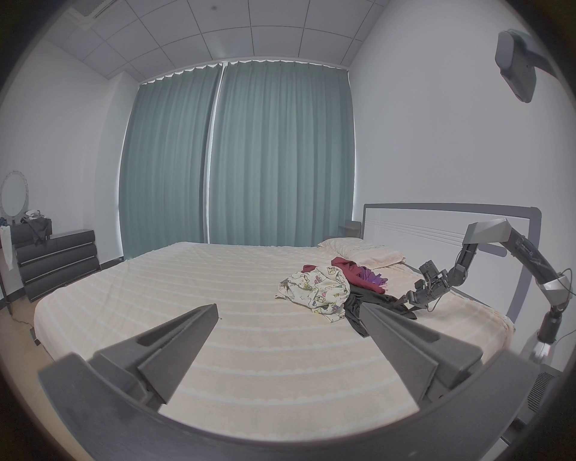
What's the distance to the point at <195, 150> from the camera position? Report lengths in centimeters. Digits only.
162.1
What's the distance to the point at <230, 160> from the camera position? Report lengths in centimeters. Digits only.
168.6
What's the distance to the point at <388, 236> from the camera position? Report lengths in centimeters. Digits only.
114.3
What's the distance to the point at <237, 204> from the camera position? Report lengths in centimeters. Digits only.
176.5
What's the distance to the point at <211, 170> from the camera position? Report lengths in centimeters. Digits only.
168.3
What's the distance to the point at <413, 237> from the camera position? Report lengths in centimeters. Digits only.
86.9
